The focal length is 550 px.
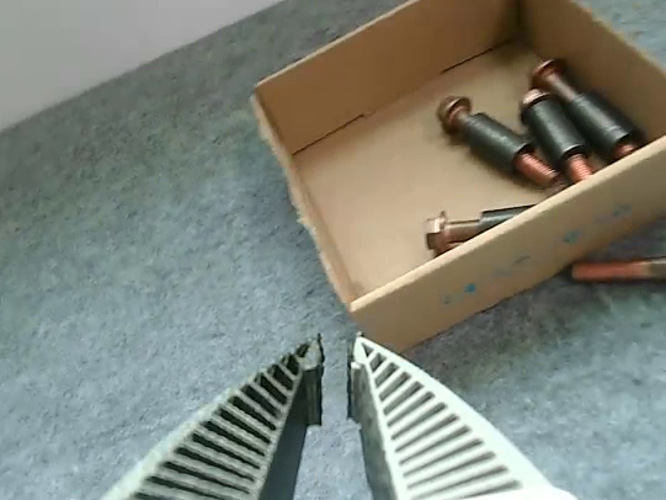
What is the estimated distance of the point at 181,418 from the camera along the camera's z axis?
10.57 inches

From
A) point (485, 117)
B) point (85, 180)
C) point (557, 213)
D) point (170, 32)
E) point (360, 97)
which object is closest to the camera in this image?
point (557, 213)

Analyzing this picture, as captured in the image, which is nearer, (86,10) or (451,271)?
(451,271)

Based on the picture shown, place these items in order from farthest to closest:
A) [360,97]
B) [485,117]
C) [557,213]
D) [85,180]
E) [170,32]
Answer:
[170,32] > [85,180] > [360,97] > [485,117] > [557,213]

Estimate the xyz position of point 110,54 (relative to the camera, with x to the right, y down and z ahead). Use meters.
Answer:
(-0.173, -0.152, 0.445)

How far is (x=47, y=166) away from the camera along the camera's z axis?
427mm

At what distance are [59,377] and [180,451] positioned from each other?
256 millimetres

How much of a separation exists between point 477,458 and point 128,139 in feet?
1.249

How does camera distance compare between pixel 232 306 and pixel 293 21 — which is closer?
pixel 232 306

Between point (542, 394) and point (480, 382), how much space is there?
2.4 cm

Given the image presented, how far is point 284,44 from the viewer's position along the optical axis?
0.403 metres

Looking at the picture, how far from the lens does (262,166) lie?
345 mm

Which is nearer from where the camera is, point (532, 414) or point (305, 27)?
point (532, 414)

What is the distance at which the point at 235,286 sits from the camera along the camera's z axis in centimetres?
30.1

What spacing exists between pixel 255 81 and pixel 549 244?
251 millimetres

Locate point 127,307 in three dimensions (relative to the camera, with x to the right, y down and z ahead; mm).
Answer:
(-117, 33, 321)

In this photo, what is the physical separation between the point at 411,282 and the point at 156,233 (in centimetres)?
19.8

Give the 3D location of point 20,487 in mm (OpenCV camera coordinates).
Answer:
(-156, 118, 282)

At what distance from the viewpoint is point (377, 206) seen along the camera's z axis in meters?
0.293

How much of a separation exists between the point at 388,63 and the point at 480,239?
14.8 cm

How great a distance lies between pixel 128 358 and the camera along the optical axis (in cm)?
30.0

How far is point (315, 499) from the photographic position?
0.225m

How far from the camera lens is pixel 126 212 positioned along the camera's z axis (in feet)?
1.202
